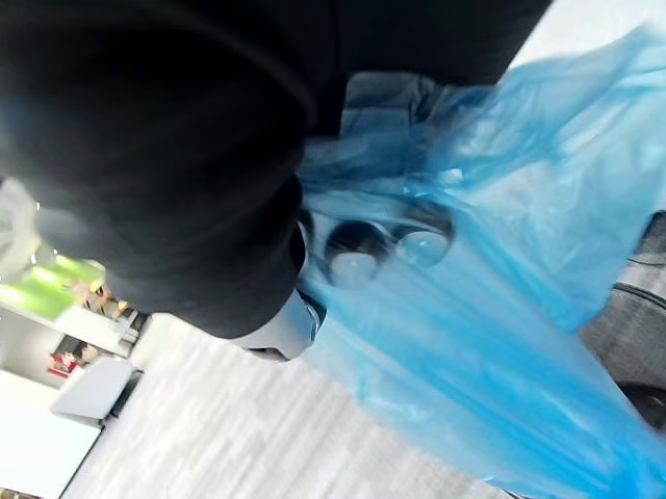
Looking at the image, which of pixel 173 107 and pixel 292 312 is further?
pixel 292 312

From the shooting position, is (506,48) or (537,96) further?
(537,96)

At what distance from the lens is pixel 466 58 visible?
0.06m

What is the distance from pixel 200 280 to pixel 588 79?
4.80 inches

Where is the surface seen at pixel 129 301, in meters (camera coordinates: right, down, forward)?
(-0.043, 0.009, 0.070)

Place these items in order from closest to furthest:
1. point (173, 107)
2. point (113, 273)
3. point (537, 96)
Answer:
point (173, 107) → point (113, 273) → point (537, 96)

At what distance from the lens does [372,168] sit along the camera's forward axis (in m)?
0.08

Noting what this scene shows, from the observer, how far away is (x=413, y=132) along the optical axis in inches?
3.01

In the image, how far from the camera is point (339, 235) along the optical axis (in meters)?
0.09

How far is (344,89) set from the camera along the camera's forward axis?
0.200ft

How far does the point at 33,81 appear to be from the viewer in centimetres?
3.6

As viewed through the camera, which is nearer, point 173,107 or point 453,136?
point 173,107

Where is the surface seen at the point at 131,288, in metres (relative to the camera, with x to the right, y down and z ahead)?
(-0.040, 0.005, 0.066)

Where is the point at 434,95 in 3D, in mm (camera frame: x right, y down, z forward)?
(24, -37, 70)

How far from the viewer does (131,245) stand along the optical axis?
0.179 feet

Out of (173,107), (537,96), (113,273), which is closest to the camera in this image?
(173,107)

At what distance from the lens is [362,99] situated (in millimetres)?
68

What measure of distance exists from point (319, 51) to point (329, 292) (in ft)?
0.23

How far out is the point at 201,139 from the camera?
0.144 ft

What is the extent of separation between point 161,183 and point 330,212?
49 millimetres

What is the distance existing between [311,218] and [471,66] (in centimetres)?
5.0

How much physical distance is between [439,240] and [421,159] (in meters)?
0.02
